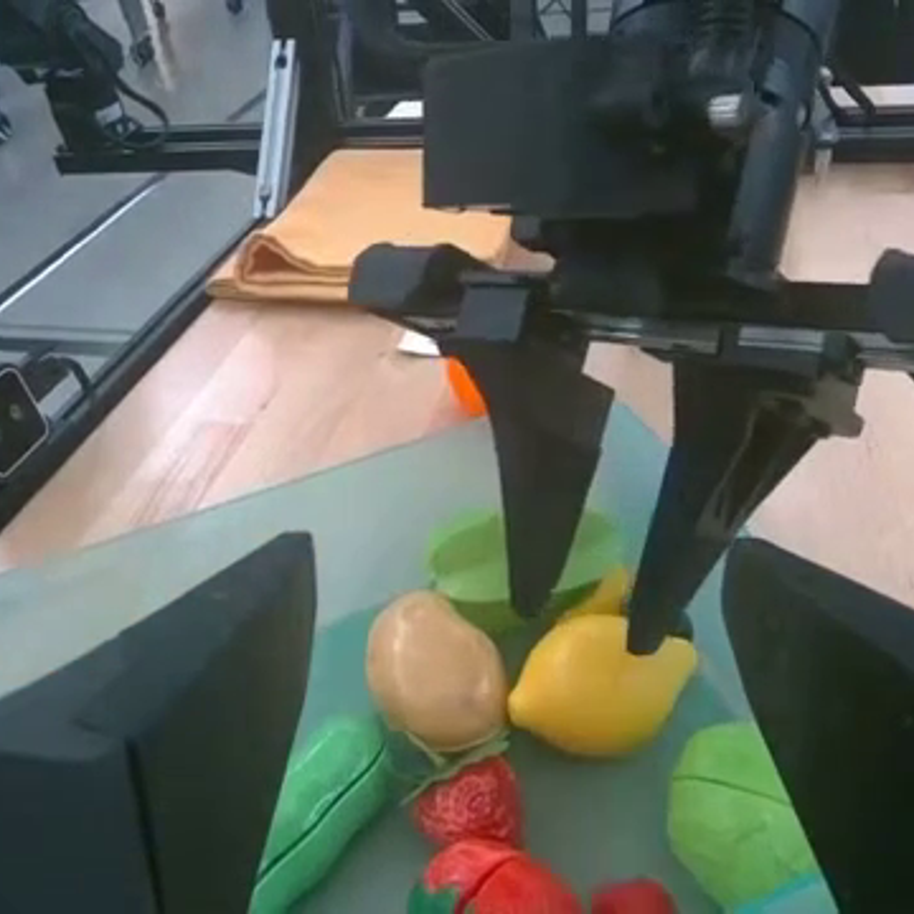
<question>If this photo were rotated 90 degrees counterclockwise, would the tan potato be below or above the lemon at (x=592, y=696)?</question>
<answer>below</answer>
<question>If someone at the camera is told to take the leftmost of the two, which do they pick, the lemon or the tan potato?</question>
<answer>the tan potato</answer>
